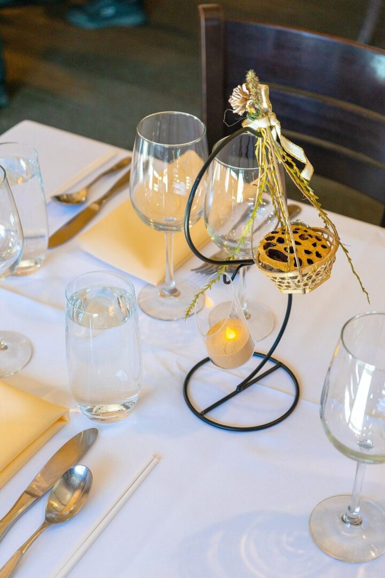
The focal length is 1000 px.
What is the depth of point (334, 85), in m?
1.262
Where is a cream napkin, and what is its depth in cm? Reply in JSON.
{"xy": [138, 235], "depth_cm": 106.7}
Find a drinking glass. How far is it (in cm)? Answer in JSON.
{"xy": [168, 195], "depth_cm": 94.7}
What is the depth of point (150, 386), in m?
0.900
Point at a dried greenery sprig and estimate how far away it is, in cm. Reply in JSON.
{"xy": [271, 181], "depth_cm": 79.6}
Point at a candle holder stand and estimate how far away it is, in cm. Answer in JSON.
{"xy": [261, 356], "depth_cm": 92.6}
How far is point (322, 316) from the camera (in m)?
0.979
